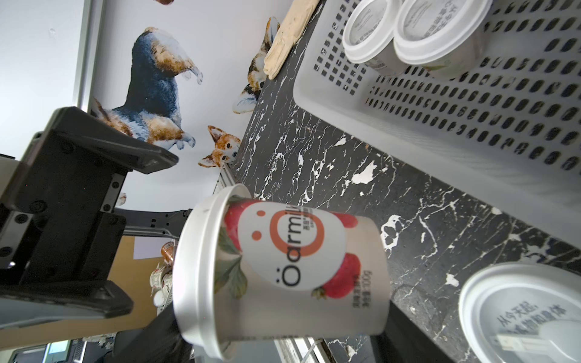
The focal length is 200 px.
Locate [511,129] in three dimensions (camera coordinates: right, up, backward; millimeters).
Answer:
(209, 46, -184)

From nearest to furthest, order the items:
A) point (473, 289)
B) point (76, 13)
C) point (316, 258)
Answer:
point (316, 258)
point (473, 289)
point (76, 13)

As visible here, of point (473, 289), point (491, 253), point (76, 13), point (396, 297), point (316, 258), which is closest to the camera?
point (316, 258)

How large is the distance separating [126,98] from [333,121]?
0.637 meters

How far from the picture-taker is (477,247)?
192 millimetres

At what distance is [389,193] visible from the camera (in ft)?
0.876

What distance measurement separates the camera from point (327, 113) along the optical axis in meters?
0.236

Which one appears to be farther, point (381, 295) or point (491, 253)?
point (491, 253)

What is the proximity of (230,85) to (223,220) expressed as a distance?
27.20 inches

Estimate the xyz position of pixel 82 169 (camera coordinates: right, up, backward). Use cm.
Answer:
(-16.3, 1.1, -16.6)

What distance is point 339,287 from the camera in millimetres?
65

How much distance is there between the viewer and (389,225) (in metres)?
0.259

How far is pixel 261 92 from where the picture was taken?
2.109 ft

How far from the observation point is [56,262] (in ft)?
0.490

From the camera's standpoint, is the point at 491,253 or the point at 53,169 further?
the point at 491,253

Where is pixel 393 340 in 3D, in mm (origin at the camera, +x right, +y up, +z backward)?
(37, -49, -68)

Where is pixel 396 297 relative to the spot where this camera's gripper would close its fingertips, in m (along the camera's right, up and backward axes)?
(0.134, -0.074, -0.143)

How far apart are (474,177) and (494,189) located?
11 millimetres

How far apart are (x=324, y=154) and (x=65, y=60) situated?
67.3 centimetres

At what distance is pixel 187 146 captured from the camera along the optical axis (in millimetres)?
701

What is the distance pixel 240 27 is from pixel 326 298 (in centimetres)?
73.4

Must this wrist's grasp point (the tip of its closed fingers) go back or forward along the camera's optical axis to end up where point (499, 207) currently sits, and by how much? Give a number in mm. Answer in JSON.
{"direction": "forward", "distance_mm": 18}

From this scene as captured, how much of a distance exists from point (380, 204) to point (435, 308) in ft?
0.382

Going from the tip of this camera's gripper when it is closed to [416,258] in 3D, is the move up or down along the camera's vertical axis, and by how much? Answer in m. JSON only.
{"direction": "down", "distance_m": 0.028}

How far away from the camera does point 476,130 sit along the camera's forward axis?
20.7 cm

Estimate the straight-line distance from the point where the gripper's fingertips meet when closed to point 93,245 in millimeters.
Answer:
167
